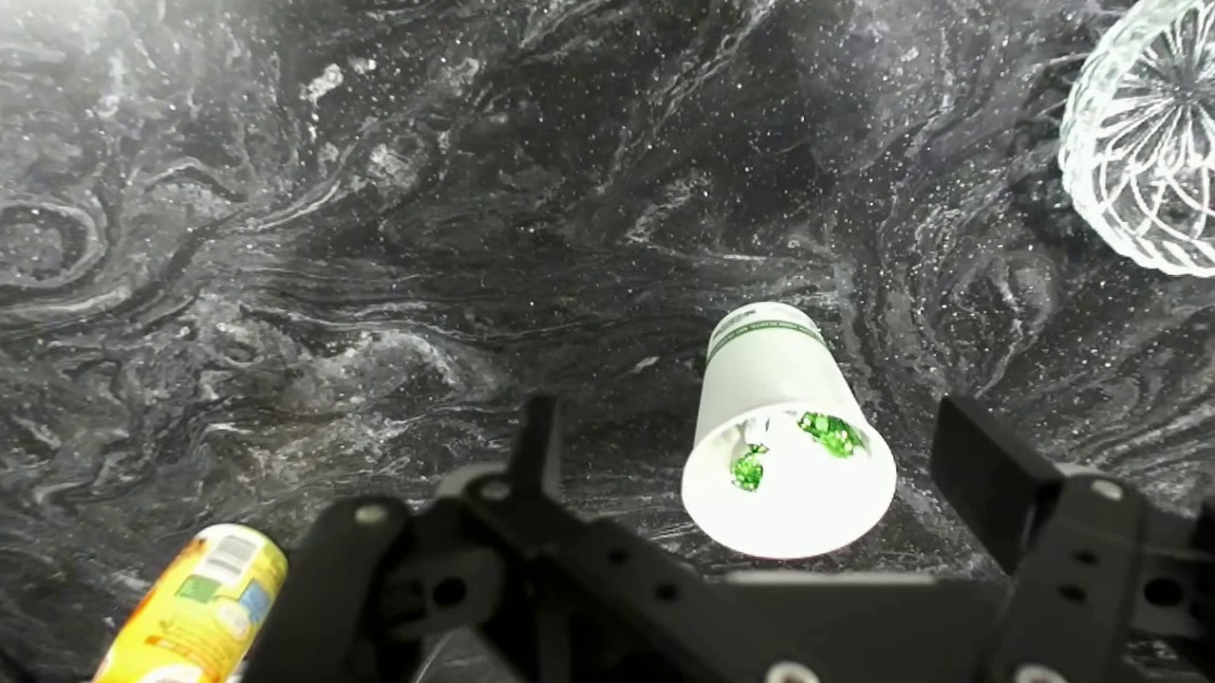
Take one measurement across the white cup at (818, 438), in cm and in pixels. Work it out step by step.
Physical size ~ 8.6 cm
Endpoints: (696, 415), (891, 453)
Apparent size = sqrt((891 - 696)**2 + (453 - 415)**2) = 199 px
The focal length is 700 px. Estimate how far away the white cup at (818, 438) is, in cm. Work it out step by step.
Depth = focal length * physical size / apparent size = 700 * 8.6 / 199 = 30.3 cm
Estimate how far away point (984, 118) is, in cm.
31.8
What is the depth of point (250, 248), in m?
0.387
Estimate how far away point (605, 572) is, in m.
0.088
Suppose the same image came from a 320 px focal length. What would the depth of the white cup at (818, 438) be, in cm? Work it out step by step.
Depth = focal length * physical size / apparent size = 320 * 8.6 / 199 = 13.8 cm
